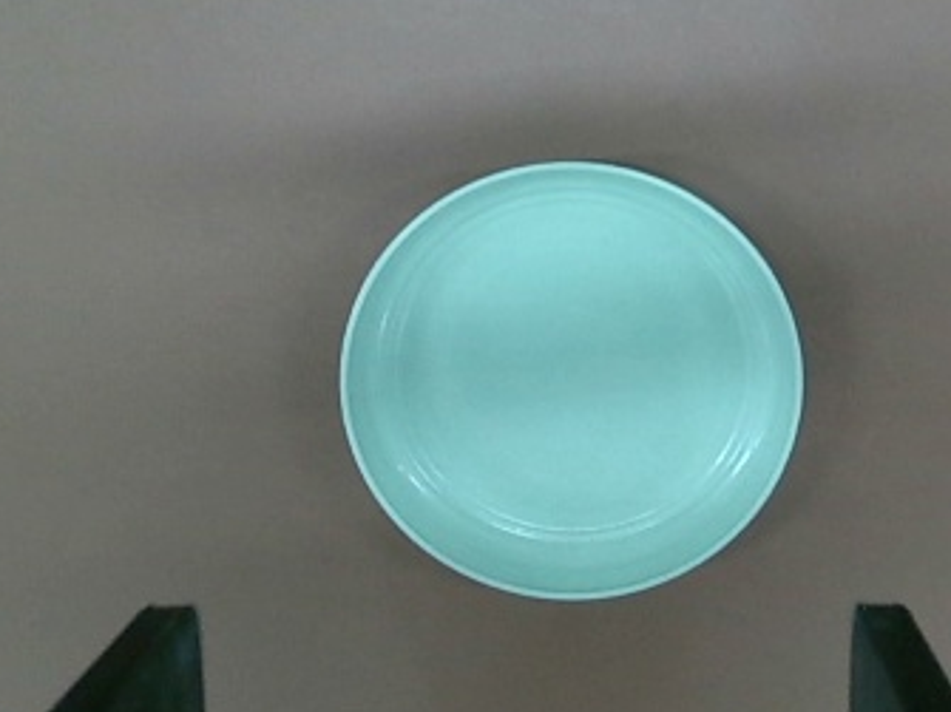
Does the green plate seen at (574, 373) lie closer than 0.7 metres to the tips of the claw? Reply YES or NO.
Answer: YES
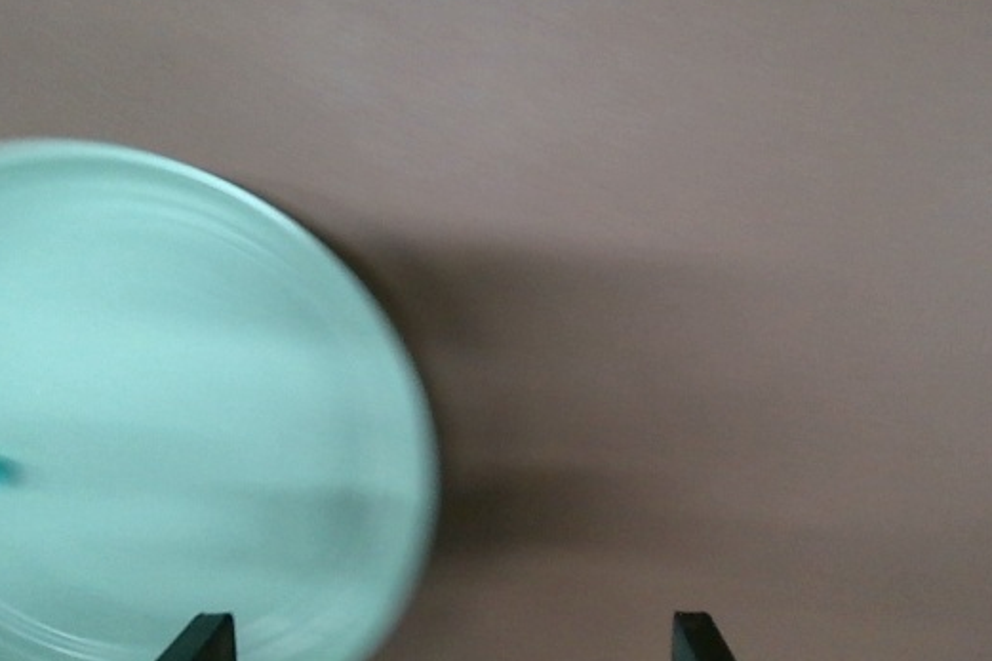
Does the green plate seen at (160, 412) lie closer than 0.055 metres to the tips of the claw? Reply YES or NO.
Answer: NO
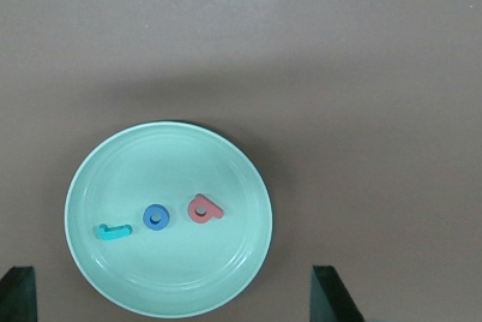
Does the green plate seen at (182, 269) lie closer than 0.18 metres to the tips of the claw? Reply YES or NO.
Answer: NO
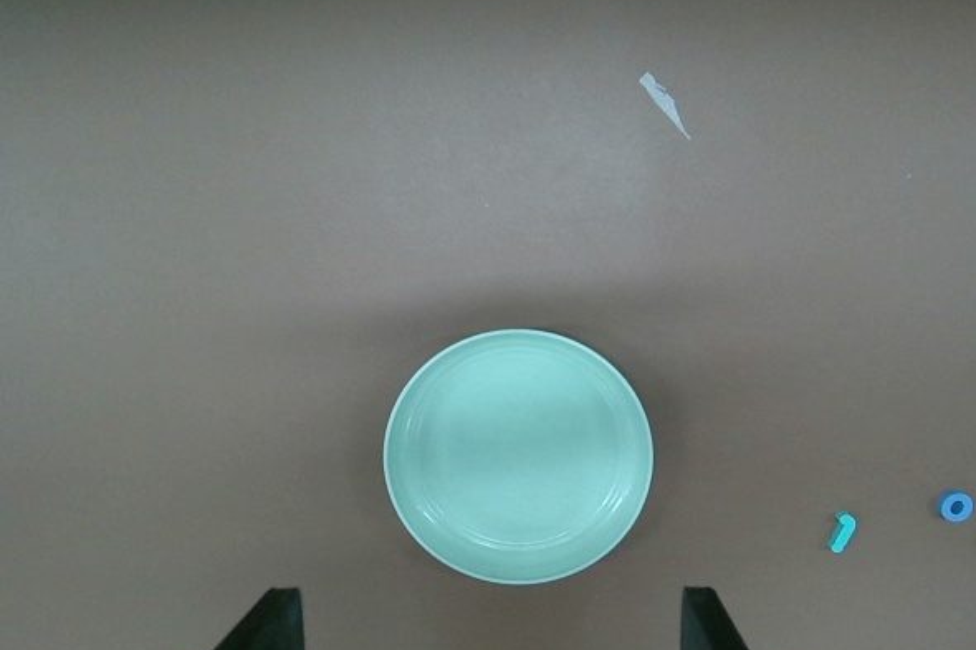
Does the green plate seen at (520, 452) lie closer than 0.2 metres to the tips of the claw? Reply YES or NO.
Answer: NO
